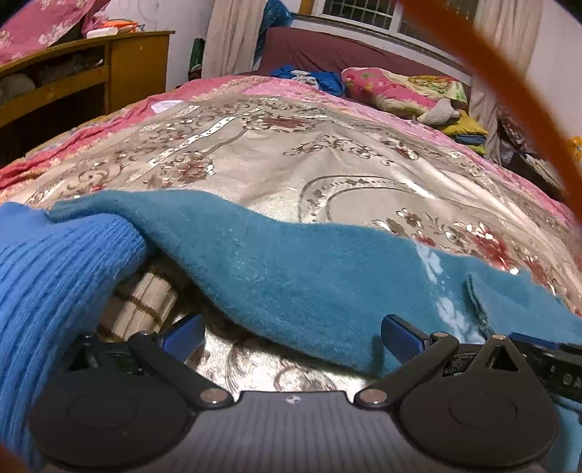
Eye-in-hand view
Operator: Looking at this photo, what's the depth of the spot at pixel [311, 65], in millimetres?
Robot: 1612 millimetres.
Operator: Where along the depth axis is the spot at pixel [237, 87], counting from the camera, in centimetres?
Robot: Its depth is about 77.8 centimetres.
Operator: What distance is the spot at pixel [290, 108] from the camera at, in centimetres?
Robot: 63.1 centimetres, roughly.
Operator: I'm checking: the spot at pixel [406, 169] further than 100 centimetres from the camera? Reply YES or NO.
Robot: NO
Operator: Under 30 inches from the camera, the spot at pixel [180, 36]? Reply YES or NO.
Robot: NO
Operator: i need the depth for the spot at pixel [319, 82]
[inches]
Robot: The spot at pixel [319, 82] sits about 57.8 inches away.
